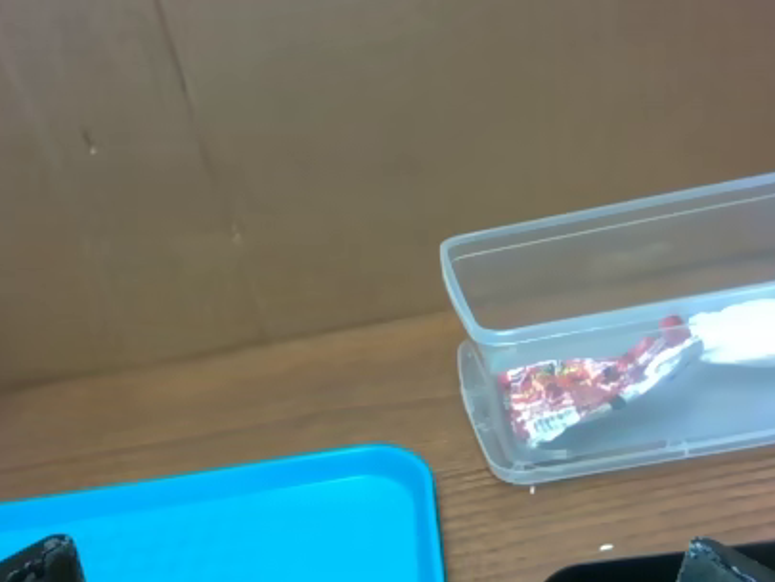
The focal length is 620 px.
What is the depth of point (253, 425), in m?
0.509
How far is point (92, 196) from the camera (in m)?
0.578
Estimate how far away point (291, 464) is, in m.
0.420
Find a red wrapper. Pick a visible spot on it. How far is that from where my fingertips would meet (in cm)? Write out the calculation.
Where the fingertips would meet: at (376, 570), depth ~ 9.5 cm
Red wrapper: at (559, 393), depth ~ 35.0 cm
Forward = object depth - fingertip depth = 35.0 - 9.5 = 25.5 cm
Right of the fingertips ~ 10.3 cm
Down from the fingertips ~ -0.6 cm
Total distance = sqrt(forward**2 + right**2 + down**2) = sqrt(25.5**2 + 10.3**2 + (-0.6)**2) = 27.5 cm
